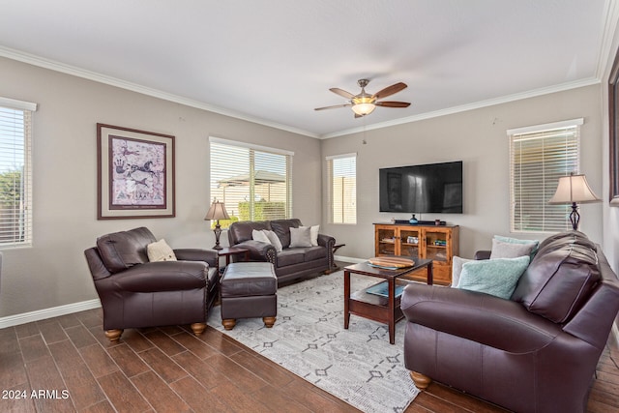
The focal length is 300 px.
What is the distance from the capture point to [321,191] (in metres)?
6.86

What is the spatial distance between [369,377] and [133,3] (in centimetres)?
334

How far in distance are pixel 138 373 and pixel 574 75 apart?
553 cm

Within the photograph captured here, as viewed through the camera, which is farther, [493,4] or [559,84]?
[559,84]

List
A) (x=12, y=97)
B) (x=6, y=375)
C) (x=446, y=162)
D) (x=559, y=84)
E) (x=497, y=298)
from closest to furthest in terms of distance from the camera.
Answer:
1. (x=497, y=298)
2. (x=6, y=375)
3. (x=12, y=97)
4. (x=559, y=84)
5. (x=446, y=162)

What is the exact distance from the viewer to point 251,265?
3430mm

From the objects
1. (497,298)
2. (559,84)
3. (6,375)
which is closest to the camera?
(497,298)

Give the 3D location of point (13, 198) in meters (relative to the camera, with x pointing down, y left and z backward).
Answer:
(-0.08, 3.07, -3.12)

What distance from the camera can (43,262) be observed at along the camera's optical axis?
3.29 m

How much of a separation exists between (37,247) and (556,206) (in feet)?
20.9

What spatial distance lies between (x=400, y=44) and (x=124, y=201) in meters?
3.74

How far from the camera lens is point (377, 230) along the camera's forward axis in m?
5.44

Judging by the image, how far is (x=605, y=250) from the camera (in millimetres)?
3545

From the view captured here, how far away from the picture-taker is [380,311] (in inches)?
109

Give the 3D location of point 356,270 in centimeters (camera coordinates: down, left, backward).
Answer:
(64, -47, -303)

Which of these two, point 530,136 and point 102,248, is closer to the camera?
point 102,248

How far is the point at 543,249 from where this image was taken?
7.41 feet

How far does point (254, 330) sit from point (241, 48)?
9.20 feet

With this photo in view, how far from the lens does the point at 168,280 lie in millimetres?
2680

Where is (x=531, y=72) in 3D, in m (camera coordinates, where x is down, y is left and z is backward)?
(-1.61, -2.66, -3.62)

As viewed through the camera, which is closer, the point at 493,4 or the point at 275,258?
the point at 493,4

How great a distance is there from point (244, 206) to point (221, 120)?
1.51 meters

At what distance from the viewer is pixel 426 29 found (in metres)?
2.72
